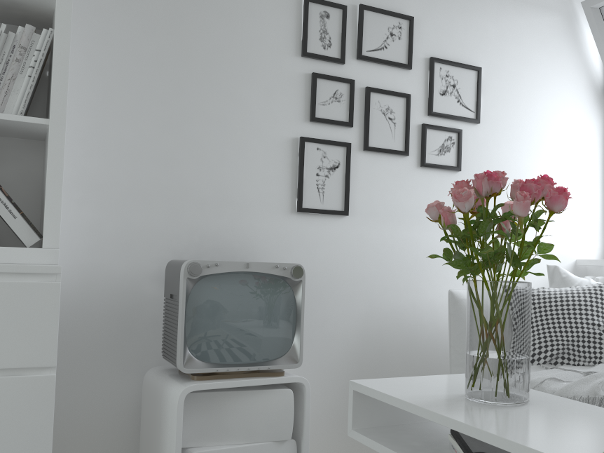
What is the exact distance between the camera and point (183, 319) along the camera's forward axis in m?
1.91

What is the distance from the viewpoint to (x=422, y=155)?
2766 millimetres

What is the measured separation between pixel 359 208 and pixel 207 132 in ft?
2.36

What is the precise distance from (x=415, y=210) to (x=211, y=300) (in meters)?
1.16

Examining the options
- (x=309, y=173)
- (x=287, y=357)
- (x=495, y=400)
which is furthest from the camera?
(x=309, y=173)

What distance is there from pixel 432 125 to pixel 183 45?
3.77 feet

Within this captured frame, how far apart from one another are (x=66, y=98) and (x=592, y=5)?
8.51 feet

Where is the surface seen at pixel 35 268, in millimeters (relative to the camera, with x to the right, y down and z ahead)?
(-722, 115, 1696)

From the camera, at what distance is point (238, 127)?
2.42 metres

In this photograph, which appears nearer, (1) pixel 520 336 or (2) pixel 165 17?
(1) pixel 520 336

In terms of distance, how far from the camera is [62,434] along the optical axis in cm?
211

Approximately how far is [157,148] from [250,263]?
61 cm

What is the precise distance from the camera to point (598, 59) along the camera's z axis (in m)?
3.29

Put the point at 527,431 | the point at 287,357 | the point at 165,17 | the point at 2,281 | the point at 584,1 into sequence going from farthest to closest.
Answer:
the point at 584,1 → the point at 165,17 → the point at 287,357 → the point at 2,281 → the point at 527,431

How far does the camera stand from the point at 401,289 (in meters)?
2.71

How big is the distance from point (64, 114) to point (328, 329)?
1.31 meters

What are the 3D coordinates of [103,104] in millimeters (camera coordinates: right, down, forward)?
(-701, -431, 2213)

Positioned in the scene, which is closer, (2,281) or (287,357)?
(2,281)

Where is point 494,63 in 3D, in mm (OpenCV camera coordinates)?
(926, -784, 2982)

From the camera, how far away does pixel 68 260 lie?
2.14 m

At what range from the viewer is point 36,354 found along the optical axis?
5.53 ft

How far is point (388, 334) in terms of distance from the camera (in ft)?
8.76
